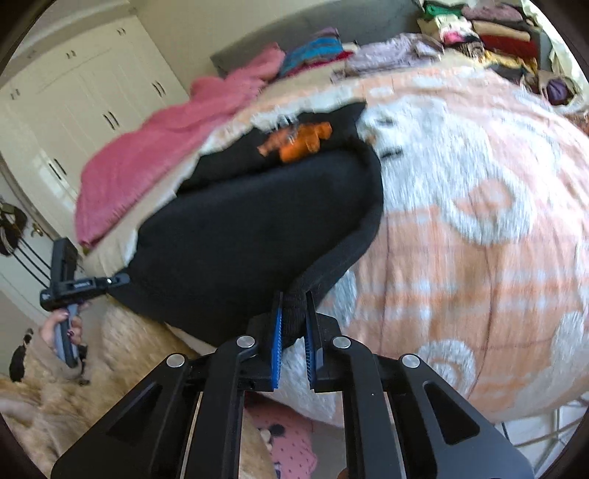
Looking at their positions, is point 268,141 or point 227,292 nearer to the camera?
point 227,292

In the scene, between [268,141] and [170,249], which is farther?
[268,141]

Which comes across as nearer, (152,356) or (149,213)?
(152,356)

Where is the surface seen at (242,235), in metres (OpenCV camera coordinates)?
(-0.055, -0.007, 0.242)

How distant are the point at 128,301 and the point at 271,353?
0.374 metres

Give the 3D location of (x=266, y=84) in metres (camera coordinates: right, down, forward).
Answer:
(-0.217, -1.275, 1.509)

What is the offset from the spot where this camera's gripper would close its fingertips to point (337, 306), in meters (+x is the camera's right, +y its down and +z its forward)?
(0.032, 0.012, 0.034)

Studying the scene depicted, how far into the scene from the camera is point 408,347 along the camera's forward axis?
12.5 cm

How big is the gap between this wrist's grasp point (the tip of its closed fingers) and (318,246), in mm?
72

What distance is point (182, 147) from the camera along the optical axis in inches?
31.43

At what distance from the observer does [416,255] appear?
153 mm

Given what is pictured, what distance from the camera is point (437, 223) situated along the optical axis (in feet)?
0.512

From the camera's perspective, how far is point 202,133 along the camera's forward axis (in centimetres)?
87.0

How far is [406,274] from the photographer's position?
15.0cm

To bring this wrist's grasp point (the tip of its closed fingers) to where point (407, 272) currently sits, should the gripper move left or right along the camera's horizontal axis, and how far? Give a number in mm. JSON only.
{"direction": "right", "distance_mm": 83}

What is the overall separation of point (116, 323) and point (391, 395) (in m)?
0.460

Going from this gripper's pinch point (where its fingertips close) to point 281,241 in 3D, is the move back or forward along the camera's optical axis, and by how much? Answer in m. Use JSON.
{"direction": "forward", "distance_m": 0.084}

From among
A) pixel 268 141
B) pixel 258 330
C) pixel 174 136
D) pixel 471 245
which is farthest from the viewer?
pixel 174 136

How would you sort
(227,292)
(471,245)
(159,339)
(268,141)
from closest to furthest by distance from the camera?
(471,245) → (227,292) → (159,339) → (268,141)

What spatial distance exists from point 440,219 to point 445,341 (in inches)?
3.83

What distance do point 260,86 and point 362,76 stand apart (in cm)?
106.2

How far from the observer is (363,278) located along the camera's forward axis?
0.543 ft

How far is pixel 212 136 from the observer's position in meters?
0.687

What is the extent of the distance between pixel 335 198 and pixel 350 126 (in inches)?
6.45

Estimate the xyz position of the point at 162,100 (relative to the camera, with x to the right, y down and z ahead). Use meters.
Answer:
(-1.581, -1.712, 1.990)

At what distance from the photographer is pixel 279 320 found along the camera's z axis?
0.090 meters

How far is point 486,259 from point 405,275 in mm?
67
